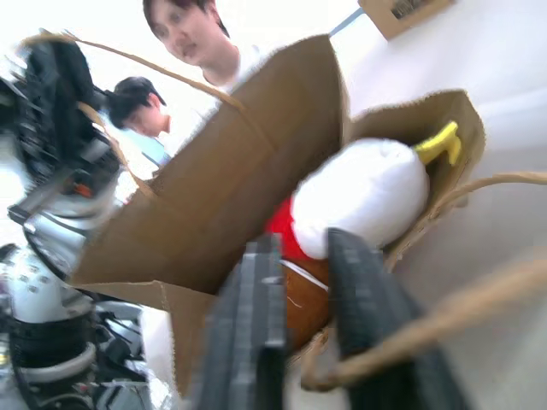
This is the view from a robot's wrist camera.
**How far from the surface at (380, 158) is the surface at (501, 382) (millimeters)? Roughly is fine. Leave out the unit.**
113

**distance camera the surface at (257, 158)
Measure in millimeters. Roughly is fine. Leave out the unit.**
244

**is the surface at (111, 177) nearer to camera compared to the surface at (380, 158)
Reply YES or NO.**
NO

